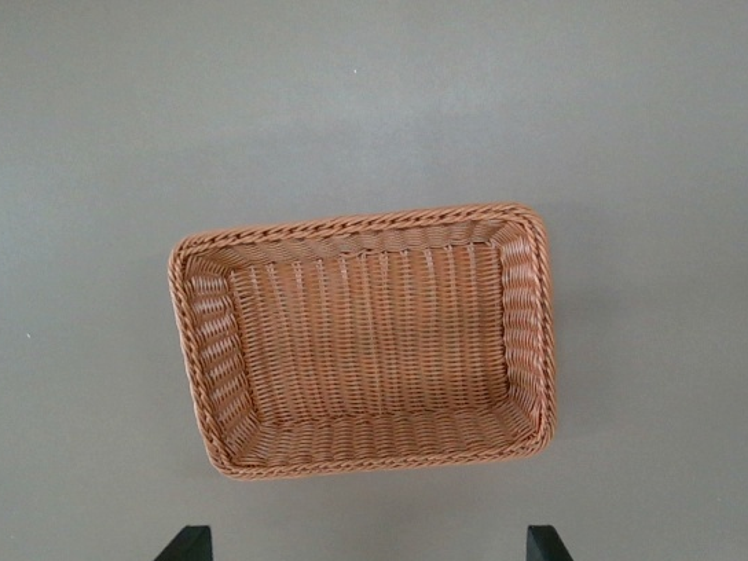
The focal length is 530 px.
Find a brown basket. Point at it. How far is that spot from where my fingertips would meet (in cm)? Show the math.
Where the fingertips would meet: pixel (370, 537), depth: about 16.4 cm
Brown basket: pixel (355, 343), depth: about 54.8 cm
Forward = object depth - fingertip depth = 54.8 - 16.4 = 38.4 cm
Right of the fingertips: about -4.0 cm
Down from the fingertips: about -5.5 cm
Distance = sqrt(forward^2 + right^2 + down^2) = sqrt(38.4^2 + (-4.0)^2 + (-5.5)^2) = 39.0 cm
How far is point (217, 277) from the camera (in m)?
0.519
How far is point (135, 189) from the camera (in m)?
0.518
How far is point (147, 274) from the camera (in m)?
0.537
